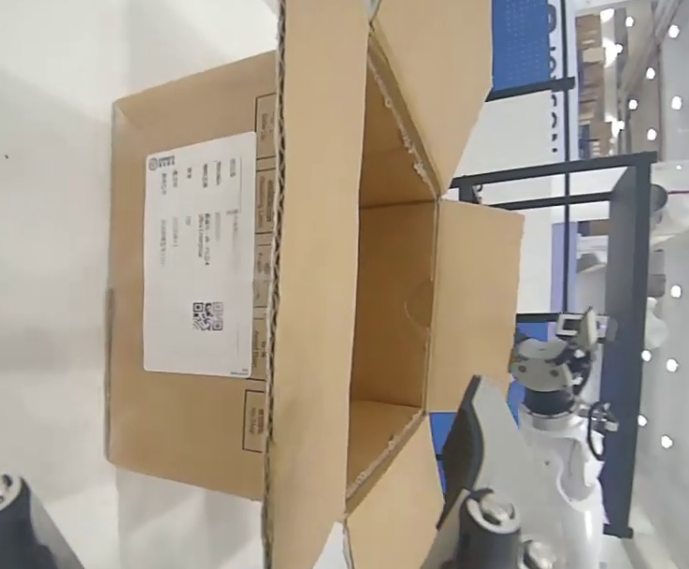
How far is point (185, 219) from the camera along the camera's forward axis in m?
0.247

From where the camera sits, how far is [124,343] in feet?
0.827

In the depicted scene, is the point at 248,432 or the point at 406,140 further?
the point at 406,140

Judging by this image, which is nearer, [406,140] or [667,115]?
[406,140]

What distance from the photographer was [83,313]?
243 mm

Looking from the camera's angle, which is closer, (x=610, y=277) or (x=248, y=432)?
(x=248, y=432)

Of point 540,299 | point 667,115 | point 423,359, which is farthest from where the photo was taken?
point 667,115

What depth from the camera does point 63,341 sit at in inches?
8.98

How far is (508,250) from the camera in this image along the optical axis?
0.549 meters

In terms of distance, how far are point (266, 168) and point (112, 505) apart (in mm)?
227

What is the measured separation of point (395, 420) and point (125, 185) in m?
0.306

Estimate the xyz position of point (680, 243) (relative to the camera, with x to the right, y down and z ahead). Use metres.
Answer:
(3.430, -0.395, 5.295)

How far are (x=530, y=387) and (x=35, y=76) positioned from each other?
2.052 ft

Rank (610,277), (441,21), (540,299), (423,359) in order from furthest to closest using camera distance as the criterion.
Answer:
(540,299), (610,277), (423,359), (441,21)

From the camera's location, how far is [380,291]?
51.2 centimetres

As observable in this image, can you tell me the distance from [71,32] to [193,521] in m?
0.349

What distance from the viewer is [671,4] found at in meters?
4.830

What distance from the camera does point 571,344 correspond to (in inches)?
23.63

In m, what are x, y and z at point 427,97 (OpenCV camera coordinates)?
(0.053, -0.122, 0.335)

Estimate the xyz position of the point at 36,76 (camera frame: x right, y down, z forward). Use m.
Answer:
(-0.161, -0.113, 0.226)

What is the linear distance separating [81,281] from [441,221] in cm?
36.6

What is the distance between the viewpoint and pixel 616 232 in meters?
1.187

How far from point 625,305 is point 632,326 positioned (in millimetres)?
58
